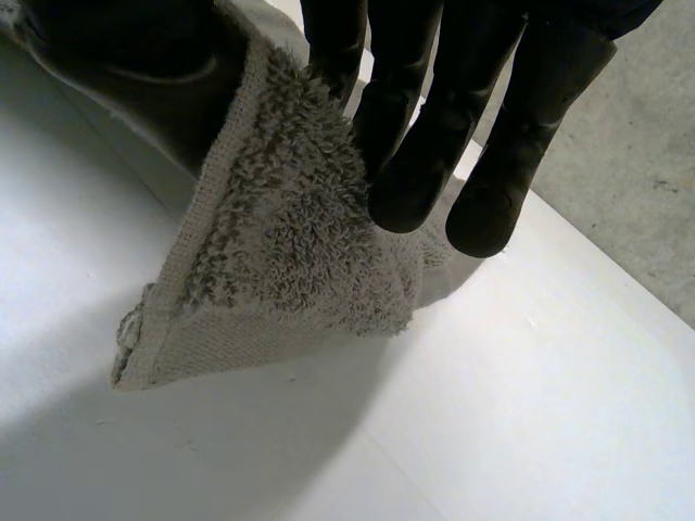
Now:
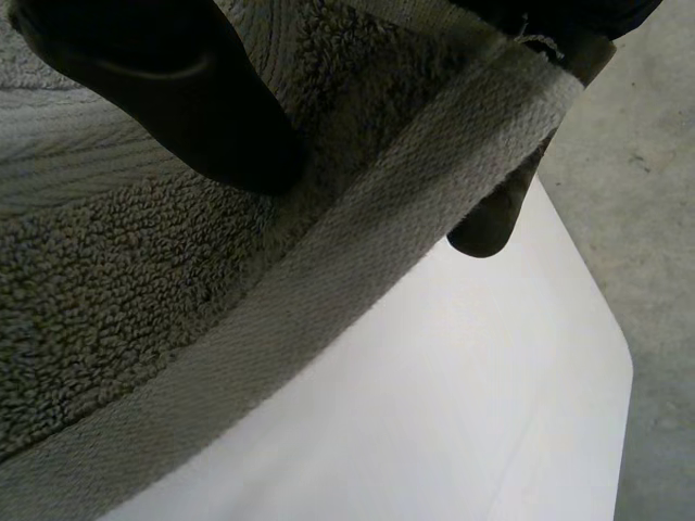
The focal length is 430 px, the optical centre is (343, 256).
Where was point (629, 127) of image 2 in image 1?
[642, 159]
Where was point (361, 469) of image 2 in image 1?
out of view
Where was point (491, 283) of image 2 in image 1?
[598, 337]
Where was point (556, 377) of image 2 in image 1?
out of view
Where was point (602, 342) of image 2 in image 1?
out of view
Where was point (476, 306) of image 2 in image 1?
[600, 364]
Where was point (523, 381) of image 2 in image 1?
[677, 429]
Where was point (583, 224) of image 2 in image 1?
[633, 255]
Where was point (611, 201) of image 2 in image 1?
[652, 227]
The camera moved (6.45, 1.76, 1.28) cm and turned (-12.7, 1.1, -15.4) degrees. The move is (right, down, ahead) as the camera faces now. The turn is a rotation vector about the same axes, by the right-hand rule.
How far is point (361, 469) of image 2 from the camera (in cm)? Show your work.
In image 1: out of view, so can't triangulate
Depth ≈ 19.5 cm
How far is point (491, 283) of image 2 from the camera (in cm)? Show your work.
In image 1: (598, 337)
Lens distortion: small
Corrected for the turn = (598, 337) rotated by (12.7, -1.1, 15.4) degrees = (562, 302)
Disparity in x = 562 - 491 = 71 px
Pixels from centre = 562 - 343 = 219 px
Depth = (focal length * move right - pixels from centre * move ahead) / disparity = (430 * 6.45 - 219 * 1.28) / 71 = (2773.5 - 280.32) / 71 = 2493.18 / 71 = 35.1 cm
